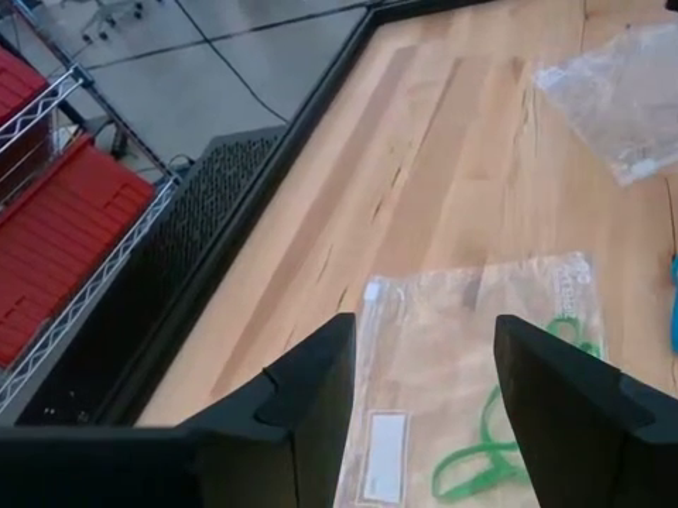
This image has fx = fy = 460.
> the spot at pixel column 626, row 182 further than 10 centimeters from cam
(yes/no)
Yes.
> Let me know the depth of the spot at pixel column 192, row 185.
Roughly 87.9 centimeters from the viewpoint.
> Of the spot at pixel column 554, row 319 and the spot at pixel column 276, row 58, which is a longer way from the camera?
The spot at pixel column 276, row 58 lies farther out.
